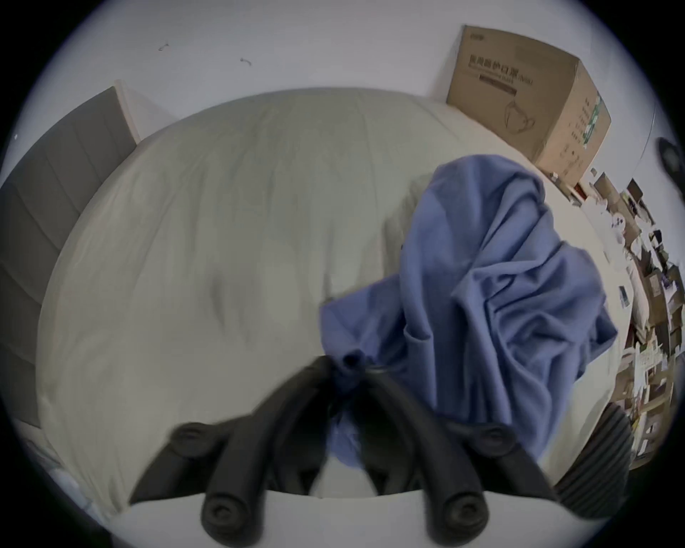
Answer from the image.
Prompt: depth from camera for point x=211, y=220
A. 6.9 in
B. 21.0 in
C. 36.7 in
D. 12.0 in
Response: A

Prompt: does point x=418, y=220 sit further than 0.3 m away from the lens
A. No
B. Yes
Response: A

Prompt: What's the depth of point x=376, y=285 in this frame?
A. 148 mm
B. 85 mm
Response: A

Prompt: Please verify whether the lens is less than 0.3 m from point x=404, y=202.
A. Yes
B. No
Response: A

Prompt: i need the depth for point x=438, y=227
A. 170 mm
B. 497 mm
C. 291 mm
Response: A

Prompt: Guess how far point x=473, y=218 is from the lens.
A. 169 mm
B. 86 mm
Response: A

